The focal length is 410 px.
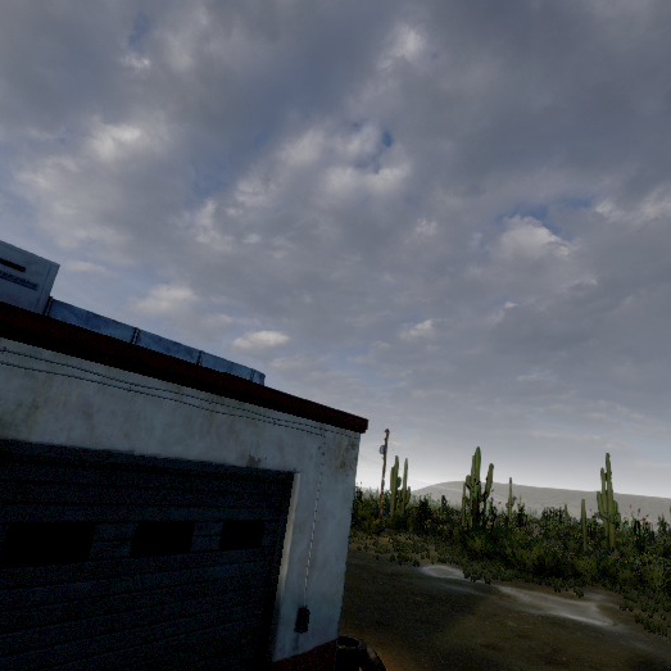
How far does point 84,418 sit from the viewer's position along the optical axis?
386 cm

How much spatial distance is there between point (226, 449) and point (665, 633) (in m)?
17.2

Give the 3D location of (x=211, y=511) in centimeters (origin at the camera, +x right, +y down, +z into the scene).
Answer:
(-149, 214, 491)

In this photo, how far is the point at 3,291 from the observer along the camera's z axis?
4316 millimetres

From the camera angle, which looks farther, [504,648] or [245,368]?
[504,648]

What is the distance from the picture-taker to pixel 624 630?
12.4 meters

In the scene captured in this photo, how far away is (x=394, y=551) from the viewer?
2417 cm

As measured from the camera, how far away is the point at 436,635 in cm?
988

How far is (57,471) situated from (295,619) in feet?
12.3

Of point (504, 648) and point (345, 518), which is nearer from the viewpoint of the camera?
point (345, 518)

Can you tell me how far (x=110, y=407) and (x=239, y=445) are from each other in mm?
1610

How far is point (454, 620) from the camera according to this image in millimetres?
11490

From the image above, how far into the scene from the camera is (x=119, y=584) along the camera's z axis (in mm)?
4043

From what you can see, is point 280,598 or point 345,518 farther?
point 345,518

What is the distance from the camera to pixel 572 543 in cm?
3674

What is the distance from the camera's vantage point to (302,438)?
6.01 metres

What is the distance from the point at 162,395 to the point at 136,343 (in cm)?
146

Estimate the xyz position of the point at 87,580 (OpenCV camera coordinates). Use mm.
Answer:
(-2314, 2319, 3845)

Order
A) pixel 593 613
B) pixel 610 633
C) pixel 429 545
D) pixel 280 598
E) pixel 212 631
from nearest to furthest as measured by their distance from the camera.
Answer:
pixel 212 631 → pixel 280 598 → pixel 610 633 → pixel 593 613 → pixel 429 545

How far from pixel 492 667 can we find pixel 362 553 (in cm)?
1469

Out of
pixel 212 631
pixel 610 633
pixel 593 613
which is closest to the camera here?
pixel 212 631

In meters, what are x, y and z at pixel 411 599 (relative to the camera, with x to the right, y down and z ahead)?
(2.55, 8.88, 13.10)

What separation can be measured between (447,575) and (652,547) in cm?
4185
